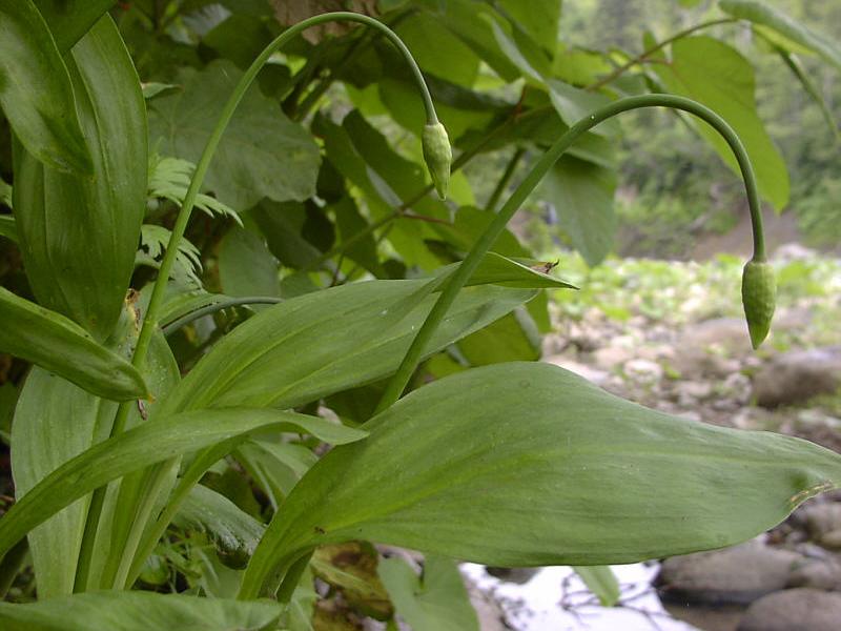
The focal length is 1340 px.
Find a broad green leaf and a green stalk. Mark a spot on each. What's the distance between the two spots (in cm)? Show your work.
Broad green leaf: at (331, 343), depth ≈ 48.7 cm
Green stalk: at (183, 226), depth ≈ 47.5 cm
Offset across the image ≈ 6.6 cm
Depth offset = 48.7 - 47.5 = 1.2 cm
Distance = sqrt(offset across the image^2 + depth offset^2) = sqrt(6.6^2 + 1.2^2) = 6.7 cm
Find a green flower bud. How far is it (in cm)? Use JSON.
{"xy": [758, 299], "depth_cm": 45.7}
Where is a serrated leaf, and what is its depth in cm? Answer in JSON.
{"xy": [242, 144], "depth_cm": 67.5}
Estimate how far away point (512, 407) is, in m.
0.460
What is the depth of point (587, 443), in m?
0.443
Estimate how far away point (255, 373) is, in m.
0.486
